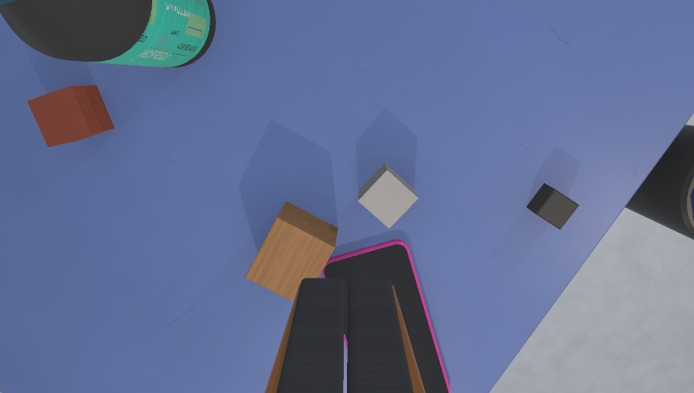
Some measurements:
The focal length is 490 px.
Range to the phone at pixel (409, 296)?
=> 40.1 cm
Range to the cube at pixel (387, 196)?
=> 35.8 cm
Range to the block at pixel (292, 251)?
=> 35.2 cm
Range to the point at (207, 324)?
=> 42.0 cm
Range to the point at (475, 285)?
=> 40.6 cm
